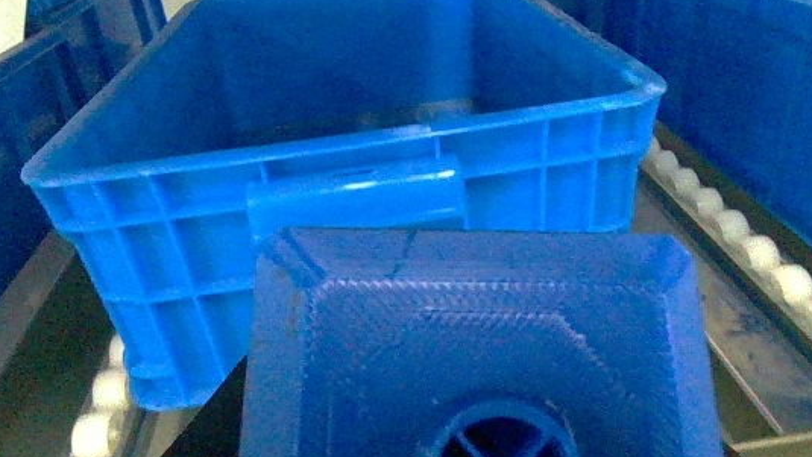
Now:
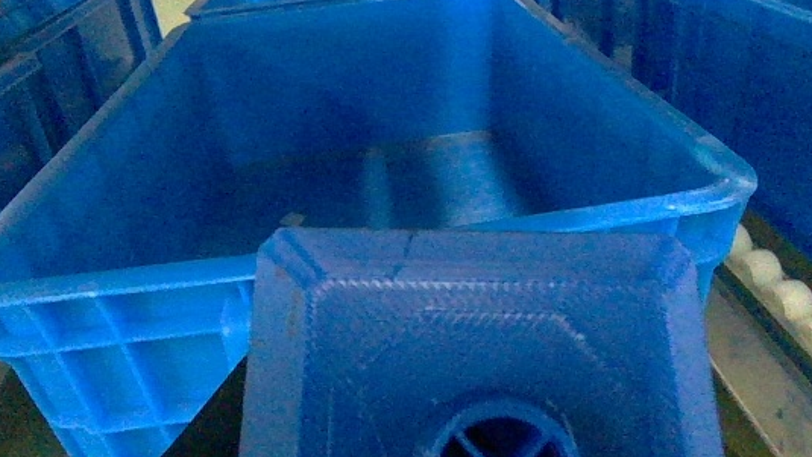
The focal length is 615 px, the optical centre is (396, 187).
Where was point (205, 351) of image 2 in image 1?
[233, 229]
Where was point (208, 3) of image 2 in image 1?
out of view
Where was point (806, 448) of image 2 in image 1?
[721, 320]
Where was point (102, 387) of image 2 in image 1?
[148, 261]
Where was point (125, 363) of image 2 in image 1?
[168, 238]
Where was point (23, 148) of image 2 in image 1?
[52, 114]
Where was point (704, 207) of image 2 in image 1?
[622, 104]
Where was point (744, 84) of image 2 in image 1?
[692, 44]
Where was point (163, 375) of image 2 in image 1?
[197, 250]
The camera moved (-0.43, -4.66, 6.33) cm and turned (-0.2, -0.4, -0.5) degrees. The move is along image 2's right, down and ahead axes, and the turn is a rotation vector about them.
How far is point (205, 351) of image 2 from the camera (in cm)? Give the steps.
In image 1: (233, 229)
Lens distortion: small
With the camera's turn undone = (233, 229) rotated by (0.2, 0.4, 0.5) degrees = (237, 225)
Shift in y = 225 - 351 = -126 px
Pixels from centre = 225 - 187 = 38 px
Depth = (focal length * move down - pixels from centre * move ahead) / shift = (615 * (-4.66) - 38 * 6.33) / (-126) = (-2865.9 - 240.54) / (-126) = -3106.44 / (-126) = 24.7 cm
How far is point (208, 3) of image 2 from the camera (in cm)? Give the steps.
In image 1: out of view, so can't triangulate
Depth ~ 69.6 cm
